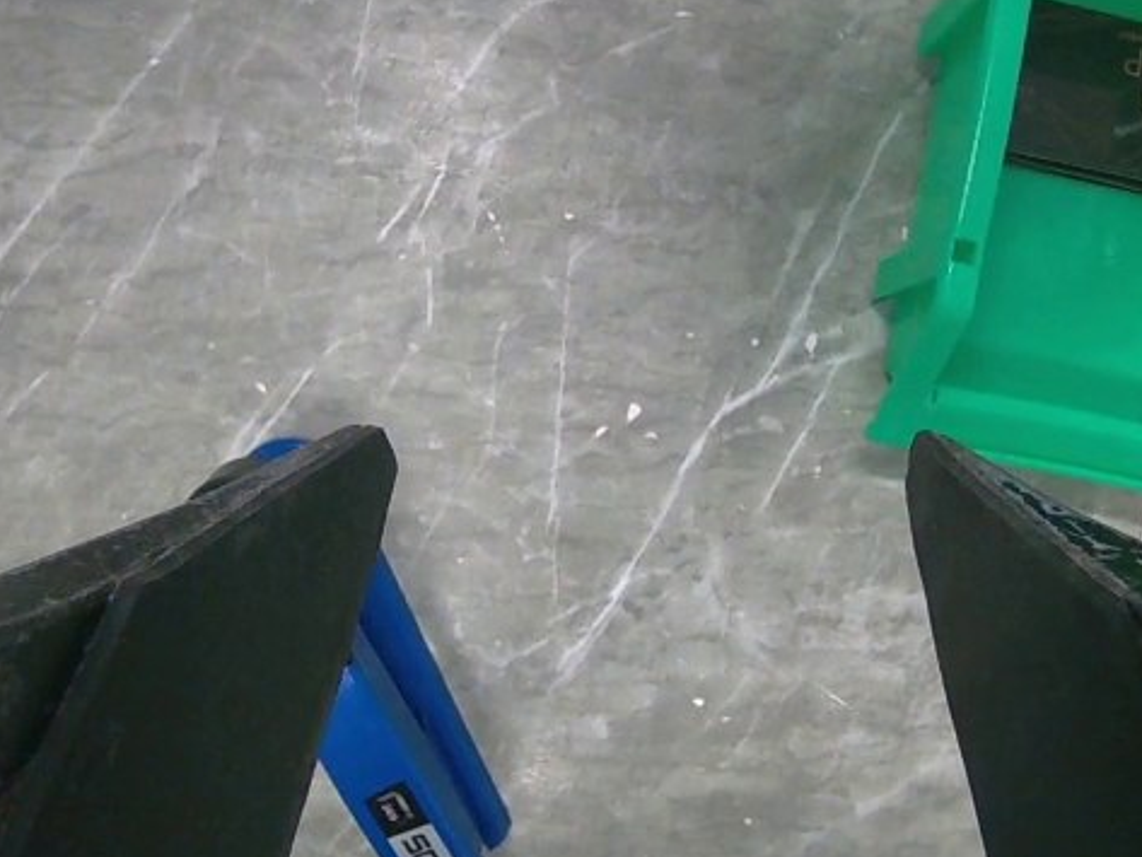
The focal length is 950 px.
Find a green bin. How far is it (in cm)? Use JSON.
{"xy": [1133, 273], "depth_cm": 34.5}
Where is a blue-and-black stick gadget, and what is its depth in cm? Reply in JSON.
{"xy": [397, 756], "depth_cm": 27.4}
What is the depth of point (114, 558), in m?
0.091
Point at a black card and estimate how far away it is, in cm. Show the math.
Pixel: (1109, 92)
Edges: (1094, 181), (1127, 20)
Size in the image = sqrt((1127 - 1094)**2 + (181 - 20)**2) = 164 px
True size ~ 6.0 cm
Distance from the camera = focal length * true size / size in the image = 950 * 6.0 / 164 = 34.8 cm
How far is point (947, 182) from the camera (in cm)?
28.4
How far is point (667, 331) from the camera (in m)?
0.332
